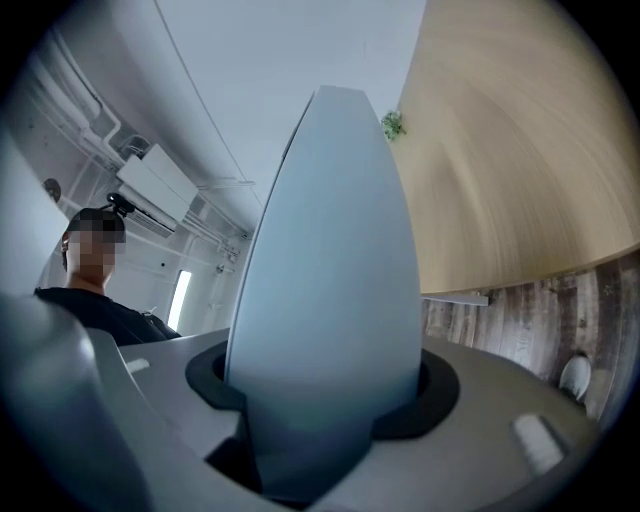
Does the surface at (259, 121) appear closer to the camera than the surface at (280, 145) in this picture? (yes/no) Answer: yes
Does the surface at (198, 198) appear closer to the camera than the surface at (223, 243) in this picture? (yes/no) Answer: yes
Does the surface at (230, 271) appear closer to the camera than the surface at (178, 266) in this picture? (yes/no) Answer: no
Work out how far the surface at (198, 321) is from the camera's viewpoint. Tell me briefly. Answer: Approximately 2.65 meters.
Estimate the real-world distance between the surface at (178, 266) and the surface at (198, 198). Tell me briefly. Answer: Around 1.26 meters, point to point.
